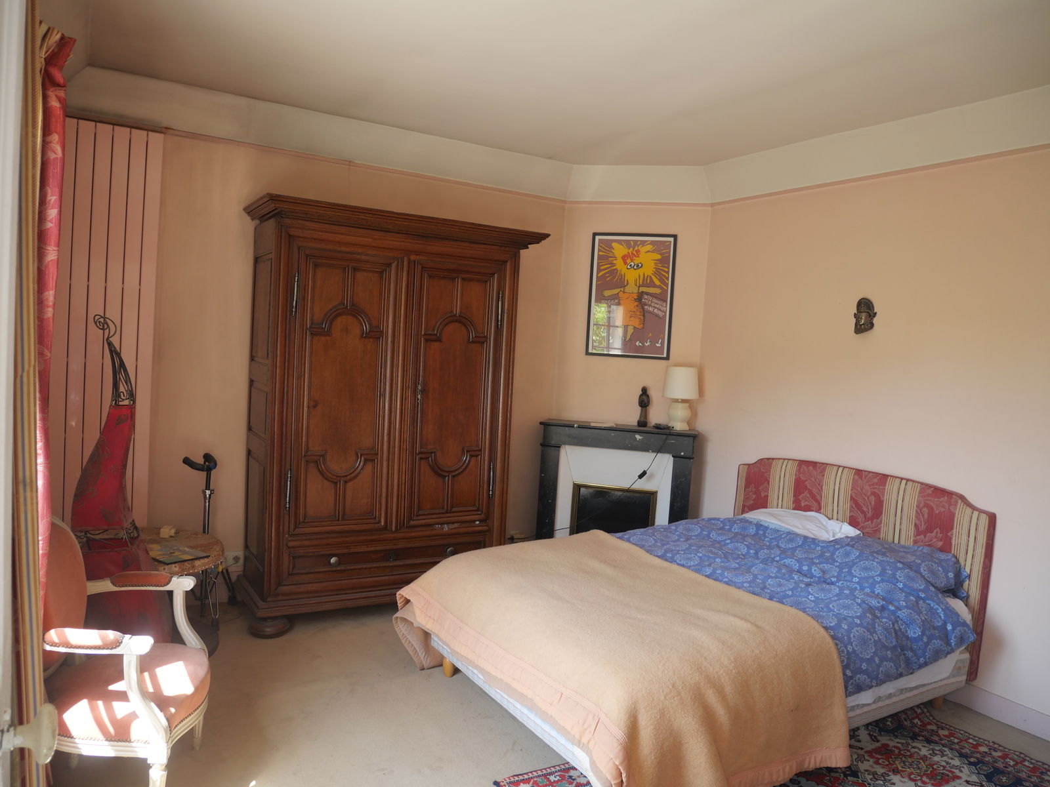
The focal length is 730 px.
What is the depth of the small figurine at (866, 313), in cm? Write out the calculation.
Edge pixels: (867, 297), (859, 334)
True size ≈ 19.6 cm
Apparent size = √((867 − 859)² + (334 − 297)²) = 38 px
Distance from the camera = focal length × true size ÷ apparent size = 730 × 19.6 ÷ 38 = 376.5 cm
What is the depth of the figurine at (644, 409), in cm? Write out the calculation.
Edge pixels: (645, 385), (643, 427)
True size ≈ 27.0 cm
Apparent size = √((645 − 643)² + (427 − 385)²) = 42 px
Distance from the camera = focal length × true size ÷ apparent size = 730 × 27.0 ÷ 42 = 469.3 cm
